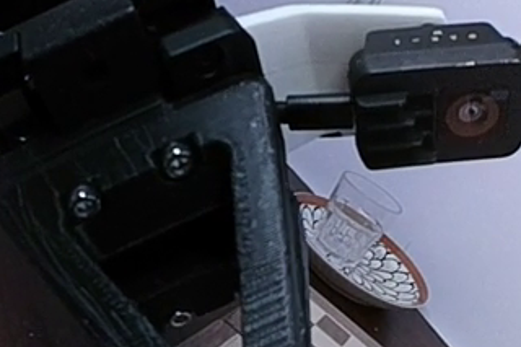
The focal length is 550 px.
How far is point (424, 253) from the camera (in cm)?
72.7
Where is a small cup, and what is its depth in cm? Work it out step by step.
Pixel: (363, 207)
Edges: (329, 203), (376, 241)
Apparent span = sqrt((376 - 329)^2 + (241 - 203)^2) = 60 px
True span ≈ 7.0 cm
Distance from the camera = focal length * true span / apparent span = 550 * 7.0 / 60 = 64.2 cm
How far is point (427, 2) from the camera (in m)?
0.76
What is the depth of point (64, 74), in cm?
10.9
